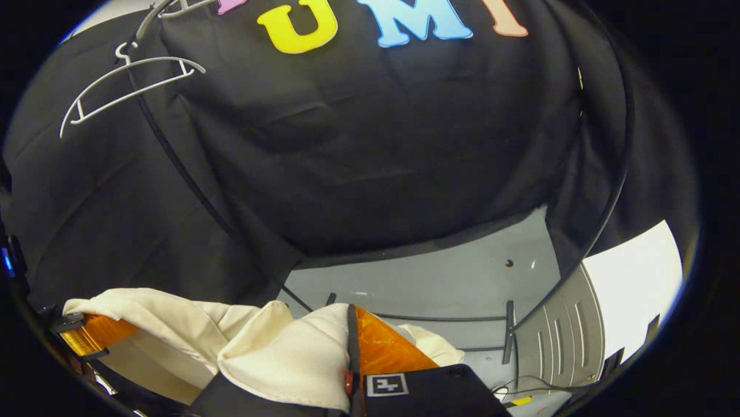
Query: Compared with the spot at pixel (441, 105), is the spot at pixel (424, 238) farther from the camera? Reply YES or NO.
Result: YES
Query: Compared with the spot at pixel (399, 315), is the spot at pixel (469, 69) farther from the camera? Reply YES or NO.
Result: NO
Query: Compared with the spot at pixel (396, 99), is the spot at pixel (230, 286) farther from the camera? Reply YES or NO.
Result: YES
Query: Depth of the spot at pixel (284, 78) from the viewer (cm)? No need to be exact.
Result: 69 cm
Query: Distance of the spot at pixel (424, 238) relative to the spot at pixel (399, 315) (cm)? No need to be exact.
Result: 48 cm
